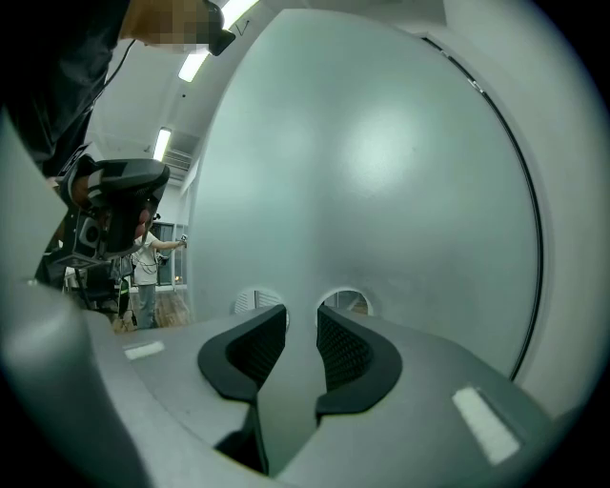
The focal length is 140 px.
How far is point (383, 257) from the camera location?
137 mm

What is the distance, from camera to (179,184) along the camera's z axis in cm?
293.2

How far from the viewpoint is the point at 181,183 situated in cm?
293.4
